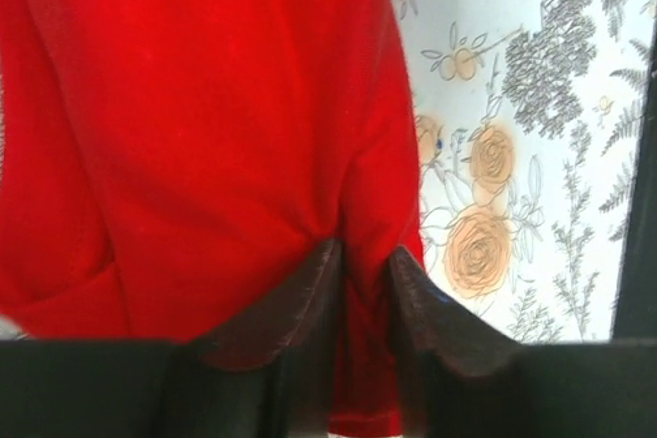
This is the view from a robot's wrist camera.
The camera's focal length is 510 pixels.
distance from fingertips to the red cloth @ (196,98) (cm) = 6.3
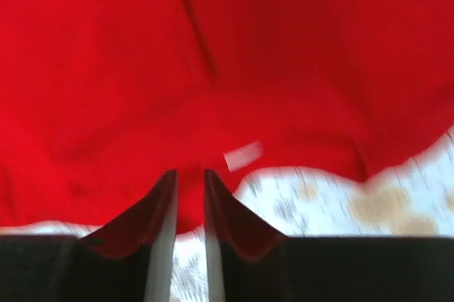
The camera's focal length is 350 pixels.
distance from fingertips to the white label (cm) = 8.7
